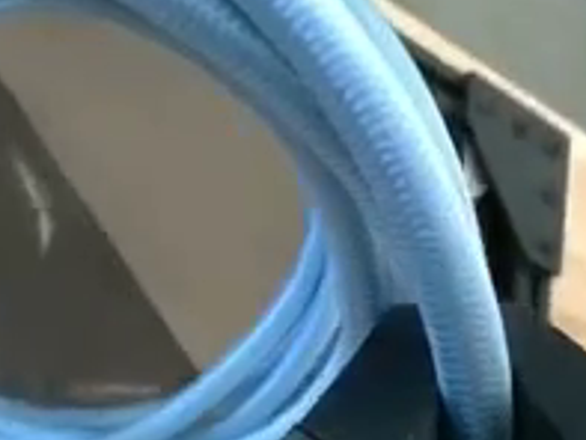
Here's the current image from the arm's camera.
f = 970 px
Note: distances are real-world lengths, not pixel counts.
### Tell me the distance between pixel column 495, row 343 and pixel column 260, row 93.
0.031 m

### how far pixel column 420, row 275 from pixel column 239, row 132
0.226 m

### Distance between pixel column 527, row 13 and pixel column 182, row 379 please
1.994 m

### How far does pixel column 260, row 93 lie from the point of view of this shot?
0.090 m

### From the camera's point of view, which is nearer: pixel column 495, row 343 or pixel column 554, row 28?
pixel column 495, row 343

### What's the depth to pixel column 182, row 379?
0.281 m

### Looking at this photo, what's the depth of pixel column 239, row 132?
0.308 m

